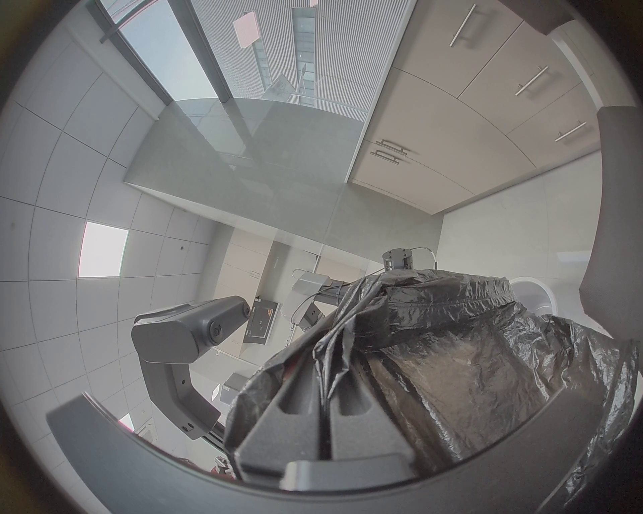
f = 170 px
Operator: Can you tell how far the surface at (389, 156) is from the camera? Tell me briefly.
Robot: The estimated depth of the surface at (389, 156) from the camera is 73.2cm.
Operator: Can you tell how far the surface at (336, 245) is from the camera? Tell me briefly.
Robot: The estimated depth of the surface at (336, 245) from the camera is 108.1cm.
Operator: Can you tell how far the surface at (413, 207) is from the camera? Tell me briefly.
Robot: The estimated depth of the surface at (413, 207) from the camera is 111.5cm.
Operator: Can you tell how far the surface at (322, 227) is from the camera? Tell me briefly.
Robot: The estimated depth of the surface at (322, 227) from the camera is 108.2cm.
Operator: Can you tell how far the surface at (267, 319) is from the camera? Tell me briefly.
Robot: The estimated depth of the surface at (267, 319) from the camera is 295.2cm.
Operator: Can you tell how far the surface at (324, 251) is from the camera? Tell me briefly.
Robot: The estimated depth of the surface at (324, 251) from the camera is 135.6cm.
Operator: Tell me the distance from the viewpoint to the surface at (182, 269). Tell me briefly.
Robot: From the viewpoint of this photo, the surface at (182, 269) is 239.0cm away.
